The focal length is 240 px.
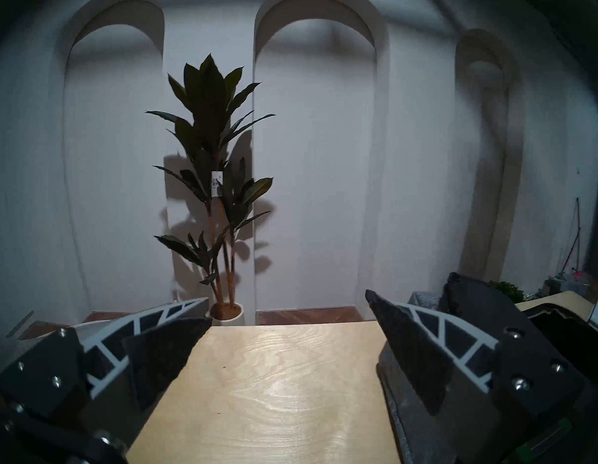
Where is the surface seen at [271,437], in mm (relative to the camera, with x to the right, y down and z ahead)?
(-34, 257, 263)

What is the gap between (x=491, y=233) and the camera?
1.960m

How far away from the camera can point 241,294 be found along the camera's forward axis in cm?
153.1

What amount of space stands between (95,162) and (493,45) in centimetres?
304.8

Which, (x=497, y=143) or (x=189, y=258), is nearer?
(x=189, y=258)

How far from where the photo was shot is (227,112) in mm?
1076

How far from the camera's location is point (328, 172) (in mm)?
1605

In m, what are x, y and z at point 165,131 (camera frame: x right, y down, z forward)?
(-0.728, -0.548, 1.212)

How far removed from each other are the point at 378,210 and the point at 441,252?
83.5 centimetres

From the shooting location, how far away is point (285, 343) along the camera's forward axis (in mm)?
440

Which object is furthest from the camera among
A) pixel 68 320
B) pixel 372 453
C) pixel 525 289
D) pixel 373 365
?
pixel 525 289

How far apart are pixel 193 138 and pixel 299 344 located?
991 mm

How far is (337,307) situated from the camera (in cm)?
189.1

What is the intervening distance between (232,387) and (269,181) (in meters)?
1.084

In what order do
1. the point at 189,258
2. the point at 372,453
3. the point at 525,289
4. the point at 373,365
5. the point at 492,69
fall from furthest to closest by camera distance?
1. the point at 525,289
2. the point at 492,69
3. the point at 189,258
4. the point at 373,365
5. the point at 372,453

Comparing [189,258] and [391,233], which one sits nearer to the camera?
[189,258]

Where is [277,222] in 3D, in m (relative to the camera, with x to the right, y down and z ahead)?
(-0.148, -0.069, 1.642)

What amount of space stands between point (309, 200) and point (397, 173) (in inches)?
23.39

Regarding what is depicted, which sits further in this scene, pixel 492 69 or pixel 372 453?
pixel 492 69

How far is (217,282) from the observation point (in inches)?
54.86

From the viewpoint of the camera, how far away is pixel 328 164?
1.592 m

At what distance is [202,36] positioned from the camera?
3.619 feet

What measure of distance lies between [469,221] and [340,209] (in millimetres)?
1156
